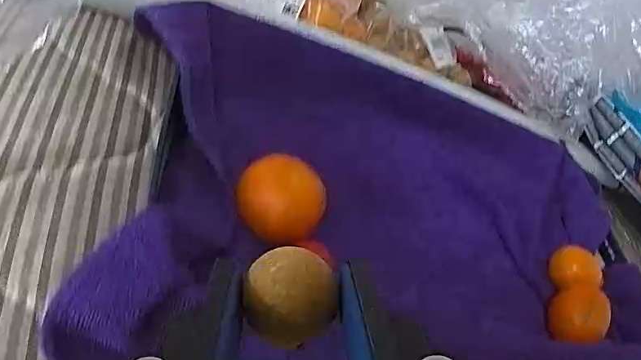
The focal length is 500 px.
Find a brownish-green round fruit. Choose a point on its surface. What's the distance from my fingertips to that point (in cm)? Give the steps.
Where the fingertips would meet: pixel (289, 275), depth ≈ 13.1 cm
Brownish-green round fruit: pixel (288, 295), depth ≈ 11.0 cm
Ahead = object depth - fingertip depth = 11.0 - 13.1 = -2.1 cm
Right of the fingertips ≈ 0.0 cm
Down from the fingertips ≈ -0.1 cm
Total distance = sqrt(ahead^2 + right^2 + down^2) = sqrt((-2.1)^2 + 0.0^2 + (-0.1)^2) = 2.1 cm
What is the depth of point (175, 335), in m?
0.089
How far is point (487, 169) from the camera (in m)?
0.353
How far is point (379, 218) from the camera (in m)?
0.271
